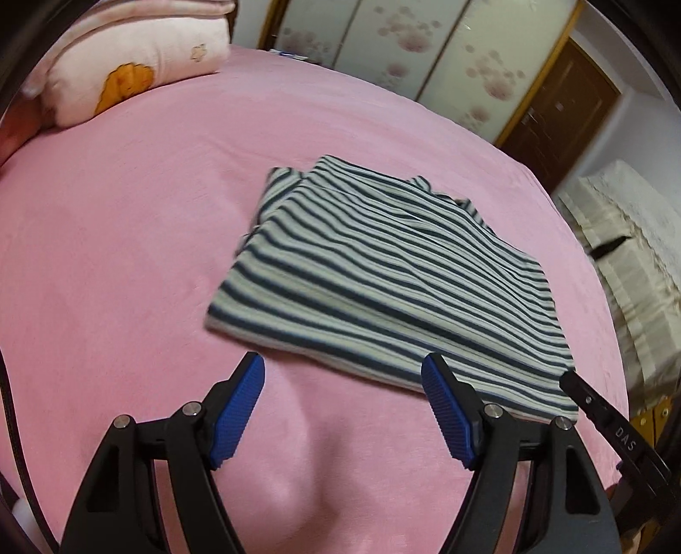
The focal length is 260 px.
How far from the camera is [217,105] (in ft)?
1.204

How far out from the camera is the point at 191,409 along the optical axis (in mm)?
64

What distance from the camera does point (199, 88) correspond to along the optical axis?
1.380 ft

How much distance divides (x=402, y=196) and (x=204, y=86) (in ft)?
1.760

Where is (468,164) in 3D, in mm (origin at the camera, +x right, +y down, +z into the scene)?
(326, -291, 579)

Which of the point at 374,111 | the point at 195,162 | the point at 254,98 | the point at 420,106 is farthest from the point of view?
the point at 420,106

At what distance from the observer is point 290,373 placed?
0.148 m

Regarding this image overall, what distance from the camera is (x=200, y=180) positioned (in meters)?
0.224

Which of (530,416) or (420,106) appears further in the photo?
(420,106)

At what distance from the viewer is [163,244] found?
0.546 feet

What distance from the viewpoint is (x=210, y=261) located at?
173 mm

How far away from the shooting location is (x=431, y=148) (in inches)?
21.21

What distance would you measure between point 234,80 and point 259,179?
52.9cm

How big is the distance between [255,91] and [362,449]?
0.655 m

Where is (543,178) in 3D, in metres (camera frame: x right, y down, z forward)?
(2.229, -1.122, 2.129)

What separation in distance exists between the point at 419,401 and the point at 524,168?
1.490 m

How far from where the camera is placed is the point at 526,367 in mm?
204

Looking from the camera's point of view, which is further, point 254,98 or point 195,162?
point 254,98

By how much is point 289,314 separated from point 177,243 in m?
0.103

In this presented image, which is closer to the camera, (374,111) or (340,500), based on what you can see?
(340,500)

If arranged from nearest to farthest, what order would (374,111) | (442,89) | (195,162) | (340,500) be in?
(340,500) → (195,162) → (374,111) → (442,89)

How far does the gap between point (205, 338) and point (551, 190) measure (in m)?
3.333

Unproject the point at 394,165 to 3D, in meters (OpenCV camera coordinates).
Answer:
(0.084, -0.173, 0.381)
